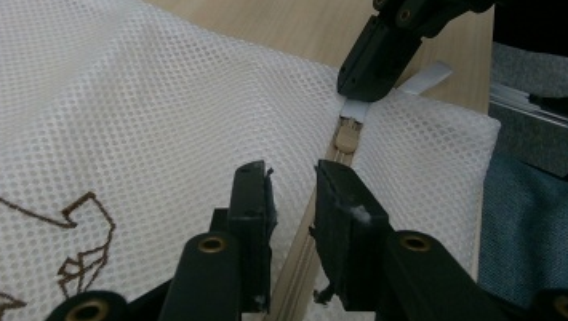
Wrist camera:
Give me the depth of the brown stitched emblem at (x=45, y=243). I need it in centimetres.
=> Approx. 13.4 cm.
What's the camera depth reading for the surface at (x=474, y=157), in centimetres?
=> Approx. 17.2 cm.
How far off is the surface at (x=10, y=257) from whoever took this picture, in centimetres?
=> Approx. 12.9 cm.
